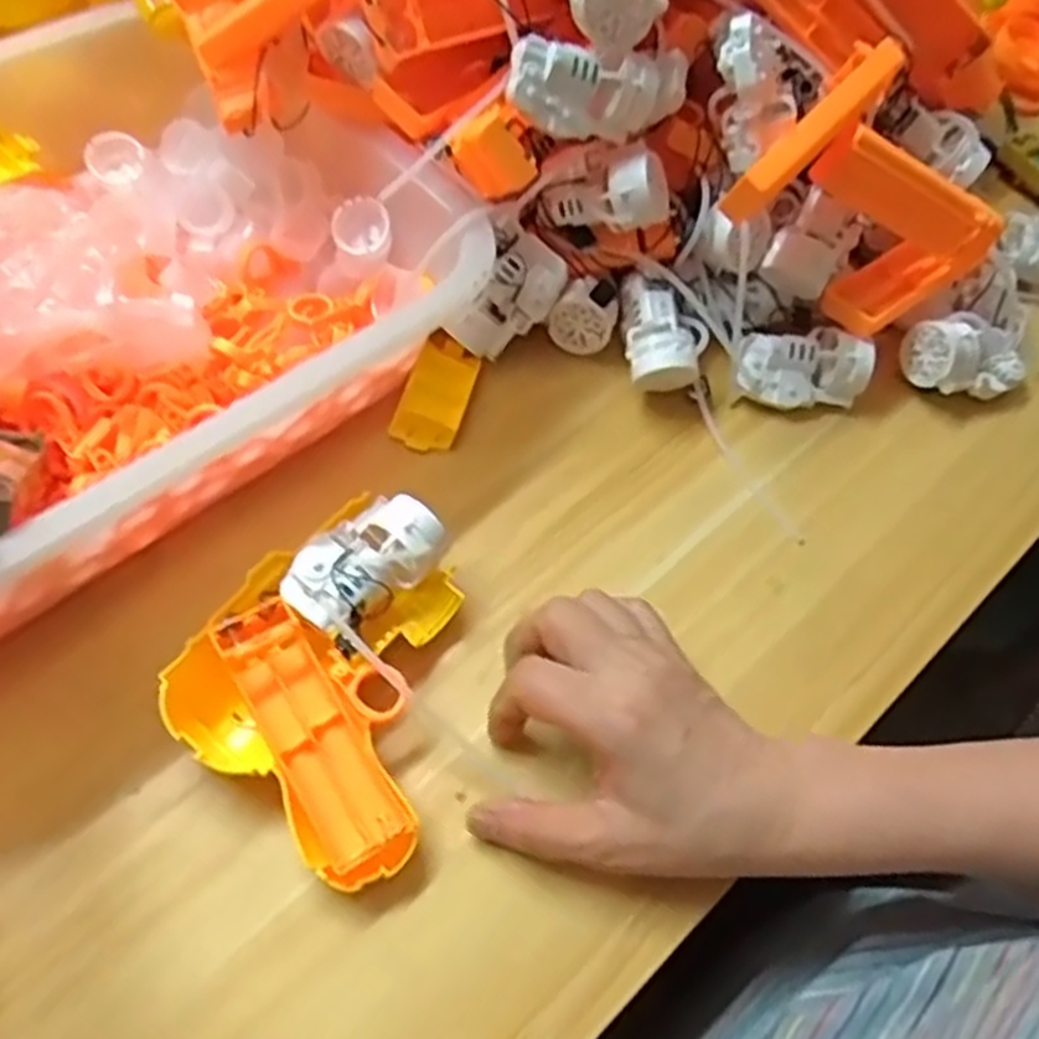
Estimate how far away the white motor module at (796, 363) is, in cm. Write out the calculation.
Endpoints: (733, 368), (875, 365)
Real size ~ 7.6 cm
Size in pixels = sqrt((875 - 733)**2 + (368 - 365)**2) = 142 px
Focal length ~ 890 px
Distance from the camera = focal length * real size / size in pixels = 890 * 7.6 / 142 = 47.6 cm
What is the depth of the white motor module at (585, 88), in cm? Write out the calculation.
Endpoints: (508, 81), (685, 99)
Real size ~ 8.5 cm
Size in pixels = sqrt((685 - 508)**2 + (99 - 81)**2) = 178 px
Distance from the camera = focal length * real size / size in pixels = 890 * 8.5 / 178 = 42.5 cm
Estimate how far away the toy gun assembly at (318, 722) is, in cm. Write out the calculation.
Endpoints: (436, 517), (200, 763)
Real size ~ 14.3 cm
Size in pixels = sqrt((436 - 200)**2 + (763 - 517)**2) = 341 px
Distance from the camera = focal length * real size / size in pixels = 890 * 14.3 / 341 = 37.3 cm
